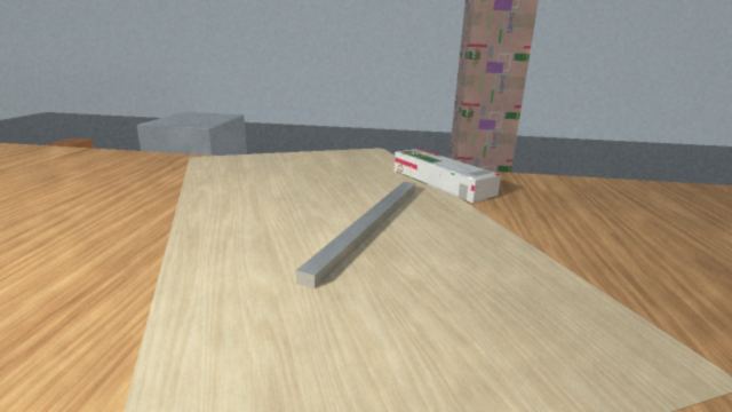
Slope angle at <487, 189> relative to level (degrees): 90 deg
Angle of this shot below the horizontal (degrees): 21 deg
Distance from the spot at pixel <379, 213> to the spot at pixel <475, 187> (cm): 9.9 cm
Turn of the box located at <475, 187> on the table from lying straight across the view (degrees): 56 deg
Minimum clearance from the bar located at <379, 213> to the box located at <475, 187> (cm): 2.4 cm
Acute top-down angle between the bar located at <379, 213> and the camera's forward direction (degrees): 23 deg
